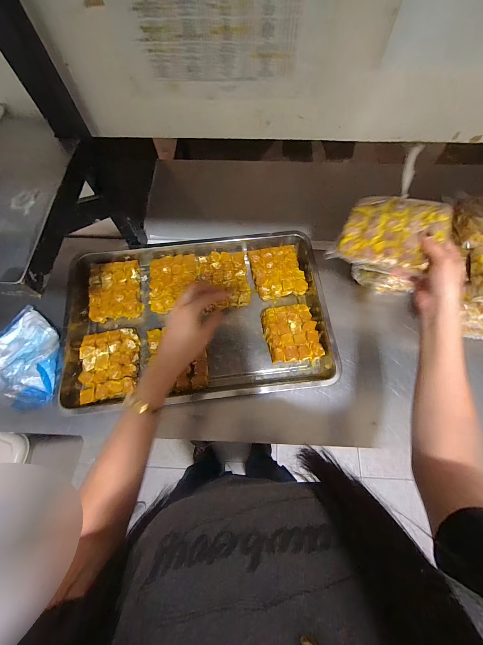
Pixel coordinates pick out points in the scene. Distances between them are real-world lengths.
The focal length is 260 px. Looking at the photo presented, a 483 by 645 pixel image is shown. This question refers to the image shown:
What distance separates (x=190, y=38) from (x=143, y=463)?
0.569m

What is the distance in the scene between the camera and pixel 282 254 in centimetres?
63.4

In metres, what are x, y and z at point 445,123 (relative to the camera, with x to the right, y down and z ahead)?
(0.345, -0.336, 0.430)

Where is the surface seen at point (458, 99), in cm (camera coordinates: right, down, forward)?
(34.1, -35.0, 40.1)

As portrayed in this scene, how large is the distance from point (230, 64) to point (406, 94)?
10.60 inches

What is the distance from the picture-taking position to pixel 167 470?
1013 millimetres

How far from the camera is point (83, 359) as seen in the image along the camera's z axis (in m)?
0.544

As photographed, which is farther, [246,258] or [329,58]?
[246,258]

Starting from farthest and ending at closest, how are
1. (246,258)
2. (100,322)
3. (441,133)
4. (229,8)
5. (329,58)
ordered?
(246,258), (100,322), (441,133), (329,58), (229,8)

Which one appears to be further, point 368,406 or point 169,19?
point 368,406

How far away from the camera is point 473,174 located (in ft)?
2.015

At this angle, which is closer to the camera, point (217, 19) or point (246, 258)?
point (217, 19)

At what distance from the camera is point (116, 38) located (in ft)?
1.143

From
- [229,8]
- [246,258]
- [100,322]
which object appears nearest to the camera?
[229,8]

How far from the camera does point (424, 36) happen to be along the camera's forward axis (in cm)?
33.4

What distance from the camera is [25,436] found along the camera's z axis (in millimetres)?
884

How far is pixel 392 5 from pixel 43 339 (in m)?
0.792

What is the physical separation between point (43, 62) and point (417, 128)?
0.569m

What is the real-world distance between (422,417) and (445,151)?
582 millimetres

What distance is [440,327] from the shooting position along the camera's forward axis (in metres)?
0.364

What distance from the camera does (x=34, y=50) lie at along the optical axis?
1.042 feet

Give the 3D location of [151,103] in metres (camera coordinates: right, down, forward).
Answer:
(-0.146, -0.355, 0.414)

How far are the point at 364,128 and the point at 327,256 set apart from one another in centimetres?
22.9
